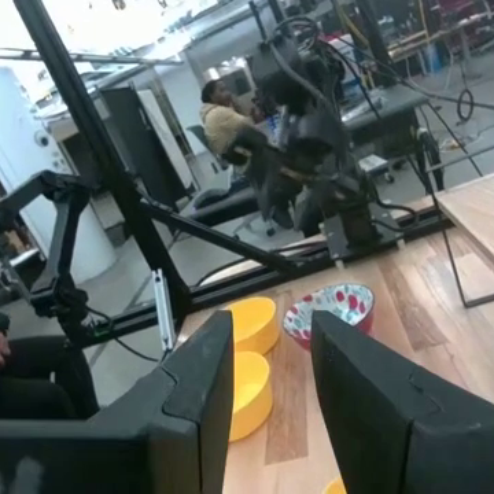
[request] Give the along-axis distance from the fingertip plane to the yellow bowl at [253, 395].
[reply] about 30.4 centimeters
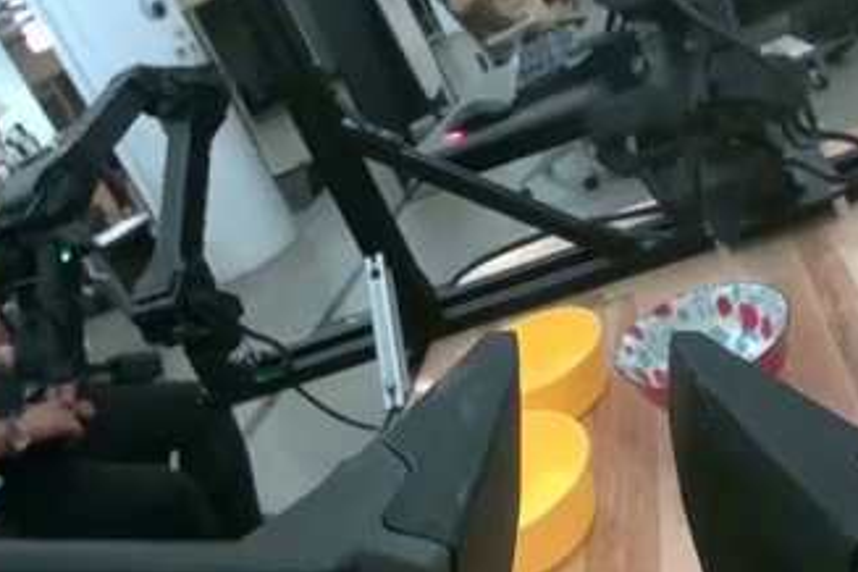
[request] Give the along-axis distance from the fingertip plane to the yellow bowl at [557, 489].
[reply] about 31.2 centimeters
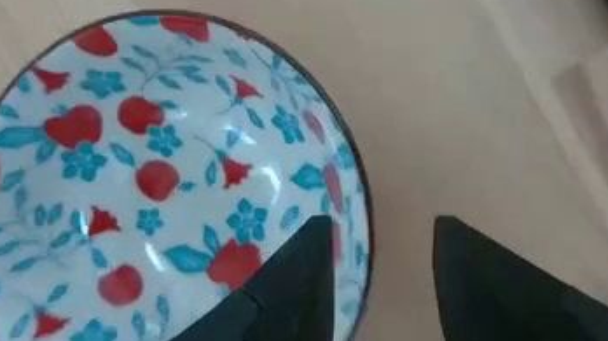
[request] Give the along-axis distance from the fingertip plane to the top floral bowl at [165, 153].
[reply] about 7.2 centimeters
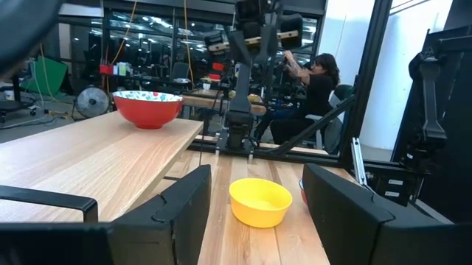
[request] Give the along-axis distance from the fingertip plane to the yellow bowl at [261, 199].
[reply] about 33.2 centimeters
